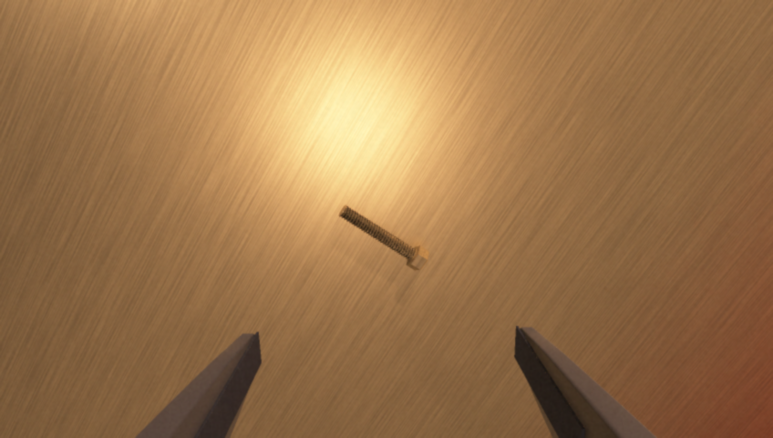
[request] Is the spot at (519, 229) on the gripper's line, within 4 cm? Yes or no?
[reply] No.
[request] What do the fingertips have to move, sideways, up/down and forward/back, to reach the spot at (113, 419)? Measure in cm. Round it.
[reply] Roughly 13 cm to the left, 8 cm down and 8 cm forward.
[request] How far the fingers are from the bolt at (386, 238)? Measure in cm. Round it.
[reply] 8 cm from the fingertips.
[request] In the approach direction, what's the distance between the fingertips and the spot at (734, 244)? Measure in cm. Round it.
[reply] It's 10 cm.
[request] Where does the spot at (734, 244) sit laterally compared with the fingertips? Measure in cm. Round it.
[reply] Best guess: 17 cm to the right.
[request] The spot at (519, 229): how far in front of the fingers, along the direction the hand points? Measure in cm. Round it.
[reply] That'd be 9 cm.
